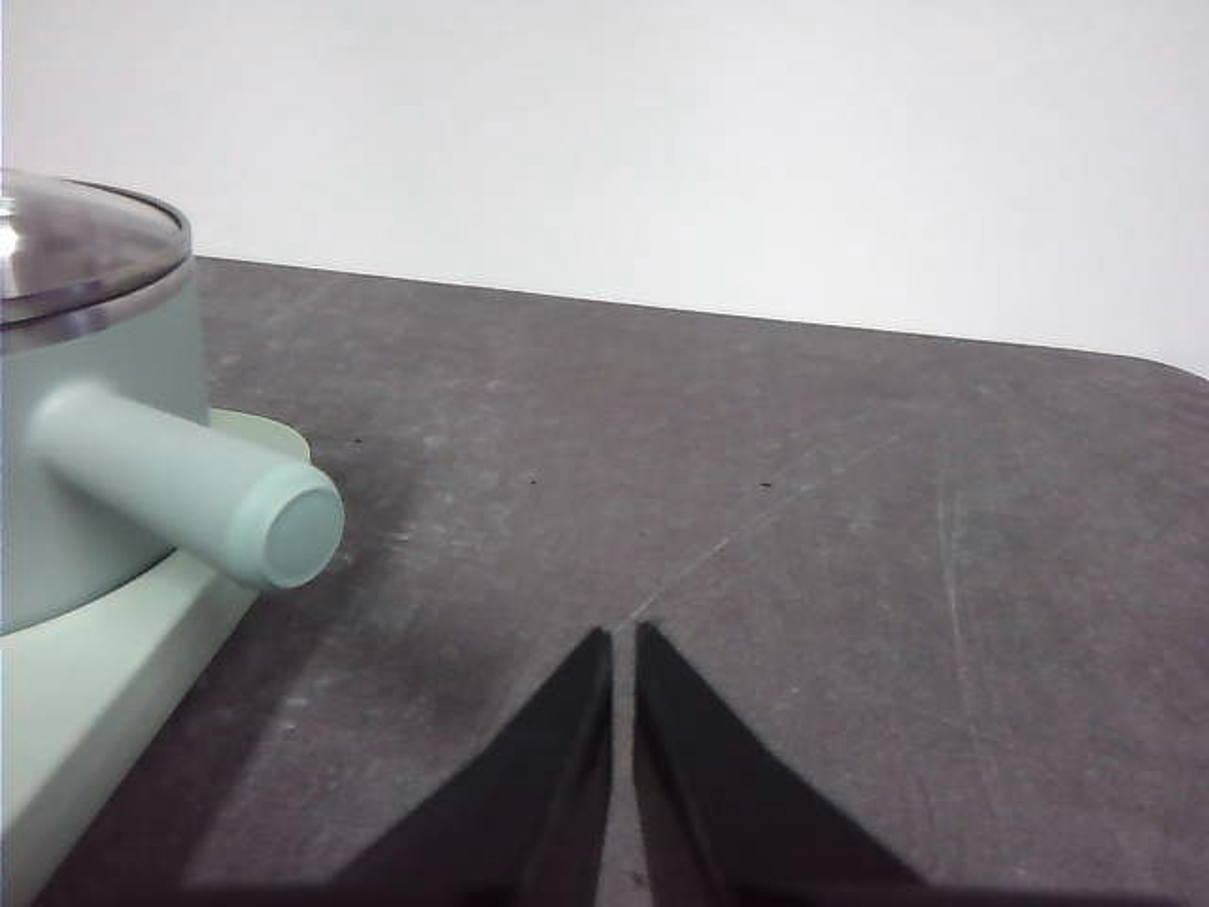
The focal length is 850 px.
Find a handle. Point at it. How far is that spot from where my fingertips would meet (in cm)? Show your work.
Where the fingertips would meet: at (626, 655), depth ~ 12.3 cm
Handle: at (250, 509), depth ~ 19.2 cm
Forward = object depth - fingertip depth = 19.2 - 12.3 = 6.9 cm
Right of the fingertips ~ -8.4 cm
Down from the fingertips ~ -1.6 cm
Total distance = sqrt(forward**2 + right**2 + down**2) = sqrt(6.9**2 + (-8.4)**2 + (-1.6)**2) = 11.0 cm
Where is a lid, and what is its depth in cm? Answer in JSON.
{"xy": [82, 244], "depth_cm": 29.0}
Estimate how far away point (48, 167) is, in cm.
72.0
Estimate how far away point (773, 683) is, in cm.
33.0
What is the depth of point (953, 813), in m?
0.284
